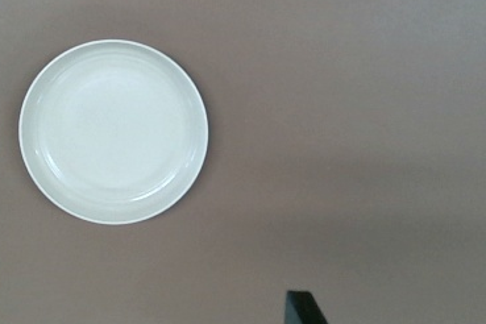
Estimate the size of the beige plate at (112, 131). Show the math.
Real size: about 19.9 cm
Edges: (19, 132), (208, 132)
Apparent size = 208 - 19 = 189 px
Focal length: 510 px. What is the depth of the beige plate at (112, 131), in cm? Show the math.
Depth = focal length * real size / apparent size = 510 * 19.9 / 189 = 53.7 cm
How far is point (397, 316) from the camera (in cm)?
59.8
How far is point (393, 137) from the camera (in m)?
0.565
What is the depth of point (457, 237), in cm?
58.5
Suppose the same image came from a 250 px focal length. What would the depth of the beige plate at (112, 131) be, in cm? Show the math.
Depth = focal length * real size / apparent size = 250 * 19.9 / 189 = 26.3 cm
